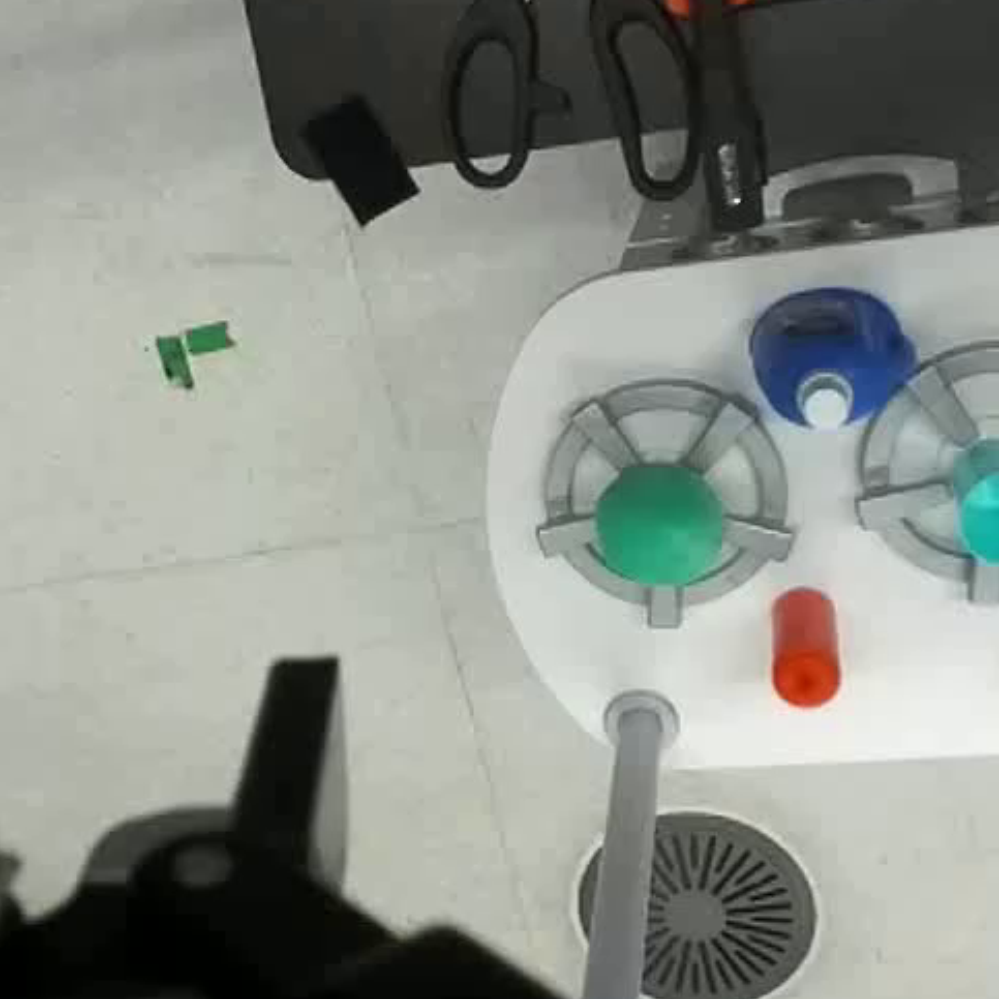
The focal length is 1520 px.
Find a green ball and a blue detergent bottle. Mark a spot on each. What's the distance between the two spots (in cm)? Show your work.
Green ball: pixel (660, 511), depth ≈ 77.8 cm
Blue detergent bottle: pixel (834, 360), depth ≈ 71.1 cm
Difference across the image ≈ 10.1 cm
Depth difference = 77.8 − 71.1 = 6.7 cm
Total distance = √(difference across the image² + depth difference²) = √(10.1² + 6.7²) = 12.1 cm
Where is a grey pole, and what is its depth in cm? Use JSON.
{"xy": [642, 722], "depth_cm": 88.9}
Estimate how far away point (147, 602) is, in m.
1.46
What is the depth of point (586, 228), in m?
1.25
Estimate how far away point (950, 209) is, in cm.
81.8
